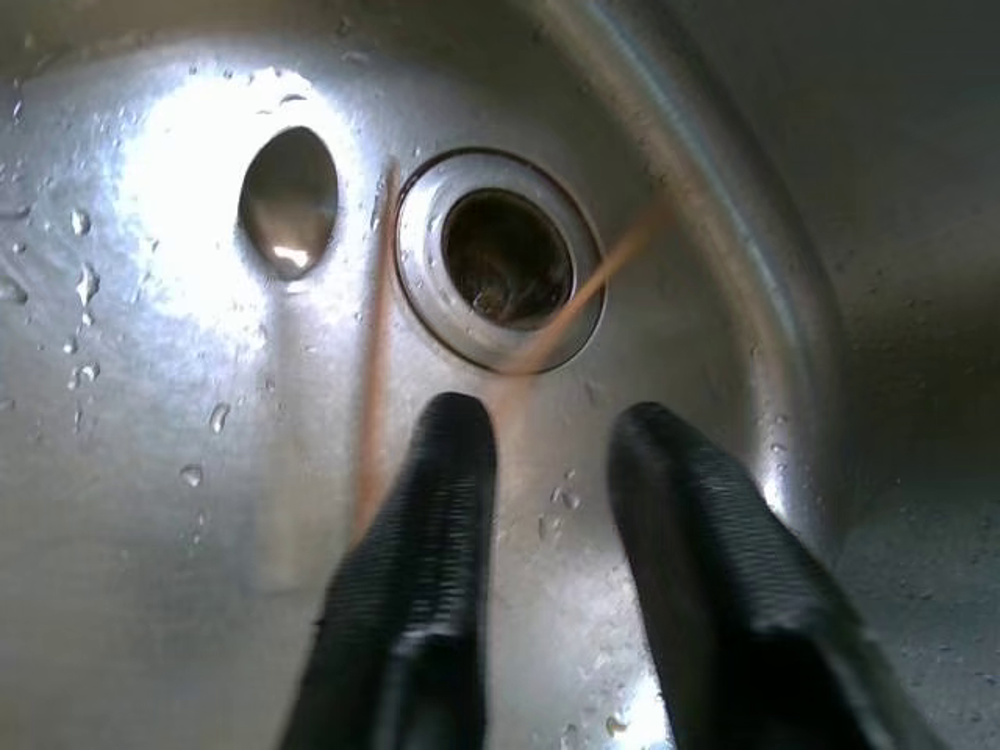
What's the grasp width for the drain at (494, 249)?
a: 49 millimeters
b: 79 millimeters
b
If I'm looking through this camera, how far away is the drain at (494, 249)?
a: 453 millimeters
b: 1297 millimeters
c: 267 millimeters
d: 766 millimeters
c
